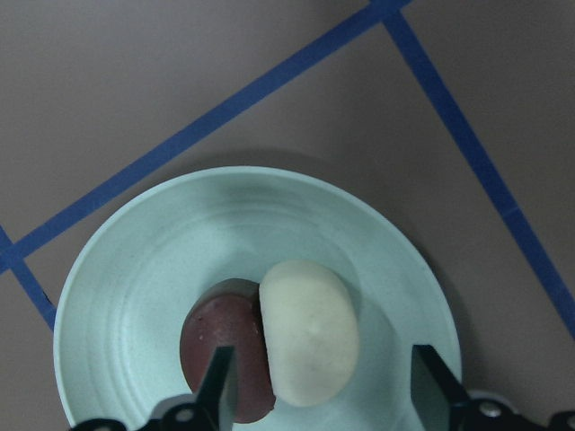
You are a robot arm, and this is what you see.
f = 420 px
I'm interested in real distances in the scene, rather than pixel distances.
From pixel (388, 18) to pixel (74, 204) it is 18.6 centimetres.
From pixel (167, 273) to pixel (482, 113) it is 17.5 centimetres.
From pixel (397, 395) to pixel (21, 164) it is 23.1 centimetres.
The distance between the lens and pixel (74, 204) is 22.3 centimetres.
